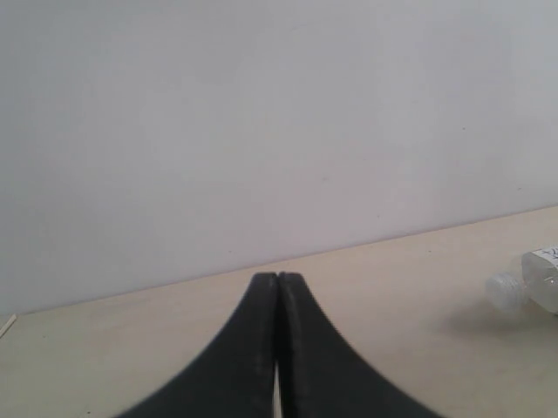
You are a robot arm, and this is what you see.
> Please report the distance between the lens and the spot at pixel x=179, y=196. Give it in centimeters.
~65.8 cm.
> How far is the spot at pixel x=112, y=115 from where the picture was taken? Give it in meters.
~0.607 m.
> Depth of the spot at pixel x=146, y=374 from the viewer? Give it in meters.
~0.494 m.
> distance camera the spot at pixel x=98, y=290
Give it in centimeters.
~69.0 cm.
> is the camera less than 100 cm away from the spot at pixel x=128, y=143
Yes.
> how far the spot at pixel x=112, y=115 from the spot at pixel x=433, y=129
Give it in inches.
~19.1 in.
